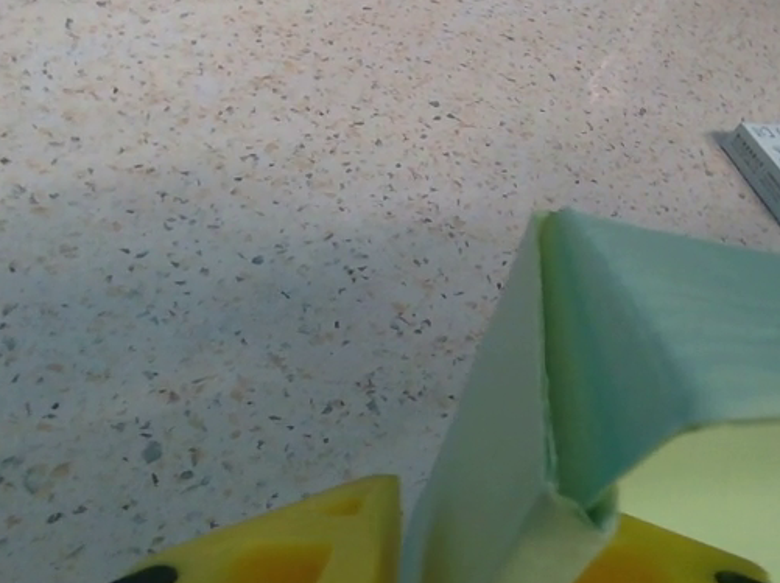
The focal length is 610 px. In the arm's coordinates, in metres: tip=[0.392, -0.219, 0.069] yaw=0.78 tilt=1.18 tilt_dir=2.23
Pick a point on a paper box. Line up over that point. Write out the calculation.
Paper box: at (668, 333)
Going straight down, the gripper lands at: (442, 507)
Offset right in the image: about 0.009 m
Offset up in the image: about 0.002 m
Image right, in the arm's axes = (cos(yaw), sin(yaw)) = (cos(0.78), sin(0.78)) = (0.711, 0.703)
Image up, in the arm's axes = (-sin(yaw), cos(yaw)) = (-0.703, 0.711)
Move = offset right * image right + offset up * image up = 0.009 * (0.711, 0.703) + 0.002 * (-0.703, 0.711) = (0.005, 0.008) m
Goal = tip + move = (0.392, -0.219) + (0.005, 0.008) = (0.397, -0.211) m
Distance to move = sqrt(0.005^2 + 0.008^2) = 0.009 m
Lined up to begin with (within 0.02 m)? 0.009 < 0.02, so yes
